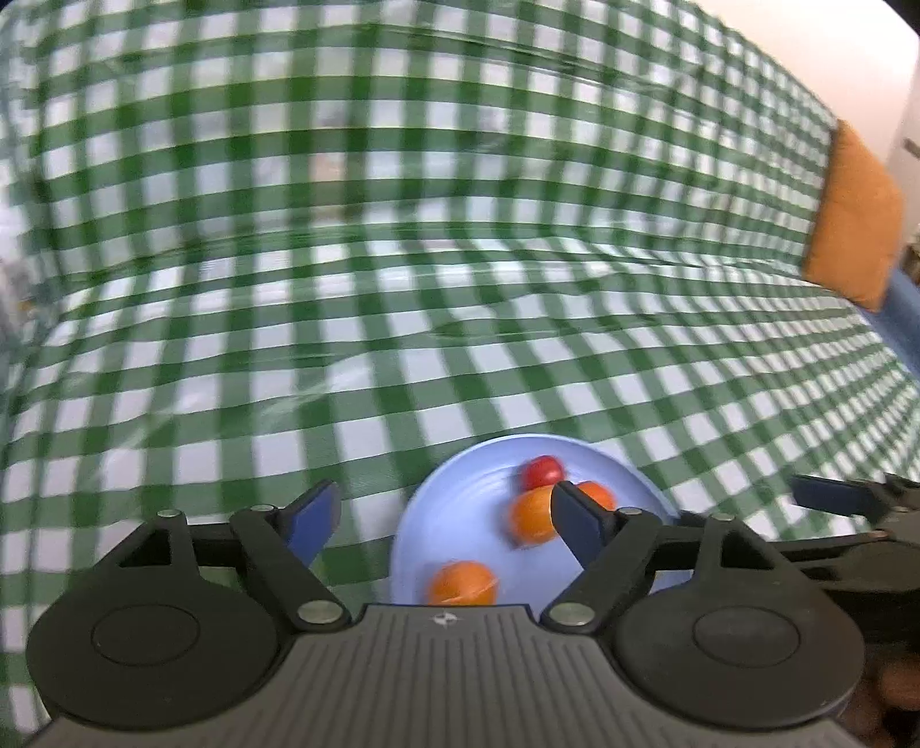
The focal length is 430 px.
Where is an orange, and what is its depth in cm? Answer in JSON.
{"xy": [461, 583], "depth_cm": 20.4}
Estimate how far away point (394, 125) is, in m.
0.386
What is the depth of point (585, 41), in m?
0.375
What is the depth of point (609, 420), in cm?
34.2
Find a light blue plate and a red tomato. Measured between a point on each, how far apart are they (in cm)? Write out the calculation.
Light blue plate: at (455, 518), depth ≈ 26.1 cm
Red tomato: at (544, 471), depth ≈ 26.9 cm
Offset in the image plane ≈ 6.5 cm
Depth offset = 26.9 - 26.1 = 0.8 cm
Straight-line distance = √(offset in the image plane² + depth offset²) = √(6.5² + 0.8²) = 6.5 cm
